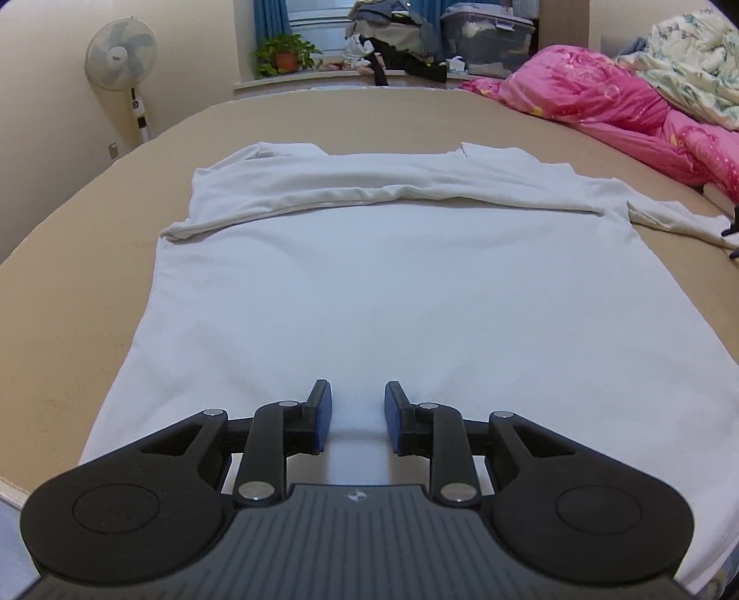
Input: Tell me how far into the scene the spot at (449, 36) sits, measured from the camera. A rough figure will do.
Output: 1.79 metres.
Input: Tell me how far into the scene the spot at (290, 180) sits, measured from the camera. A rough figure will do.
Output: 0.31 metres.
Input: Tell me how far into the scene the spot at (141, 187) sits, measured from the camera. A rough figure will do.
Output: 0.43 metres.
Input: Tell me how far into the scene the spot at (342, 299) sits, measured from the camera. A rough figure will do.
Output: 0.20 metres.
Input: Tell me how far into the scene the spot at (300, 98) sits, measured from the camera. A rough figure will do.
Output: 1.02 metres.
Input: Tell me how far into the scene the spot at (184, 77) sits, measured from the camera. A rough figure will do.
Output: 1.53 metres.
